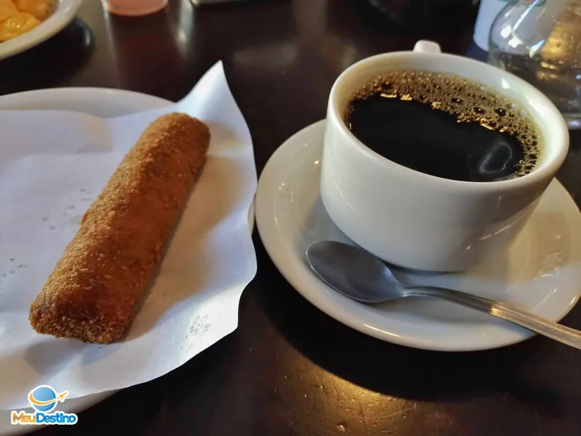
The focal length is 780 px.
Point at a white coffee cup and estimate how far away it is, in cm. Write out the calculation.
Pixel: (424, 198)
Endpoints: (320, 186), (560, 164)
Size in the image = √((560 - 320)² + (186 - 164)²) = 241 px
Actual size ≈ 8.5 cm
Depth = focal length × actual size / size in the image = 780 × 8.5 / 241 = 27.5 cm
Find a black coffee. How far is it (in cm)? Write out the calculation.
Pixel: (443, 126)
Endpoints: (348, 103), (540, 152)
Size in the image = √((540 - 348)² + (152 - 103)²) = 198 px
Actual size ≈ 7.6 cm
Depth = focal length × actual size / size in the image = 780 × 7.6 / 198 = 29.9 cm
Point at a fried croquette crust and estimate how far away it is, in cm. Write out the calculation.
Pixel: (122, 235)
Endpoints: (61, 337), (193, 118)
Size in the image = √((193 - 61)² + (337 - 118)²) = 256 px
Actual size ≈ 9.5 cm
Depth = focal length × actual size / size in the image = 780 × 9.5 / 256 = 28.9 cm
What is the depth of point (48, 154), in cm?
34.3
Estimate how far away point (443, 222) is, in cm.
26.6
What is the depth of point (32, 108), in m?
0.357
